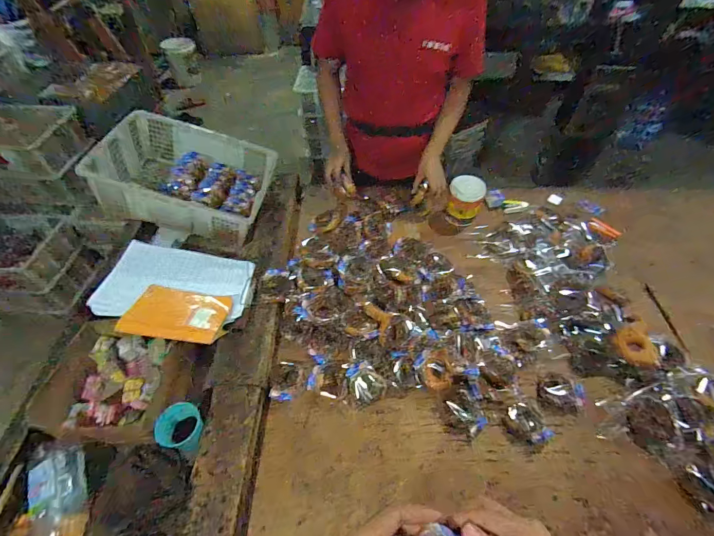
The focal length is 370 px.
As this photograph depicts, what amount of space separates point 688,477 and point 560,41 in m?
1.295

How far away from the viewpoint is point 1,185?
1.800 meters

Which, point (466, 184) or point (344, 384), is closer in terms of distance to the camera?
point (344, 384)

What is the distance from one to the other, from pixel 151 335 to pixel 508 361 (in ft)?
2.709

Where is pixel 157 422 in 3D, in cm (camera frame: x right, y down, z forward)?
(-41.6, 32.1, 76.4)

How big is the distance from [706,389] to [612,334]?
0.210 metres

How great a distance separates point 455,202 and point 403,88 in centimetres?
39.7

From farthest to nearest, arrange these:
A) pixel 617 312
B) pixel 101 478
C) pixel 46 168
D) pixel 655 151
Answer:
pixel 46 168 → pixel 655 151 → pixel 617 312 → pixel 101 478

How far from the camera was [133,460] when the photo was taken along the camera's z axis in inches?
28.78

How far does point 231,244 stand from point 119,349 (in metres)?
0.403

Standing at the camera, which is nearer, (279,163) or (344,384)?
(344,384)

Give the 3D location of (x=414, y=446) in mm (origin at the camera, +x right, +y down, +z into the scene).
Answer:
(125, 390, 799)

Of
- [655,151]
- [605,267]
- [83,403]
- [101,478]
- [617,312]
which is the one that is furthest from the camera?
[655,151]

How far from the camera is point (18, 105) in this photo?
1.914 meters

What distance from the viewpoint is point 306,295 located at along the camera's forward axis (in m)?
0.984

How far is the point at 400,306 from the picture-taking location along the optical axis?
97.1 cm

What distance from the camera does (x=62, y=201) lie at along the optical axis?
1.912m

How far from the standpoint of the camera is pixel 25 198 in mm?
1867

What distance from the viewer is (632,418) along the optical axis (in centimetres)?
81.9

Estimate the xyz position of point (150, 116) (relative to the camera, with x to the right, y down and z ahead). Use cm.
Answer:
(-68.5, -50.2, 121.4)

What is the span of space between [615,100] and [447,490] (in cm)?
135.7

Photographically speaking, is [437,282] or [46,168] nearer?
[437,282]

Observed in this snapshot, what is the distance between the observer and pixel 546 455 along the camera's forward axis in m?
0.777
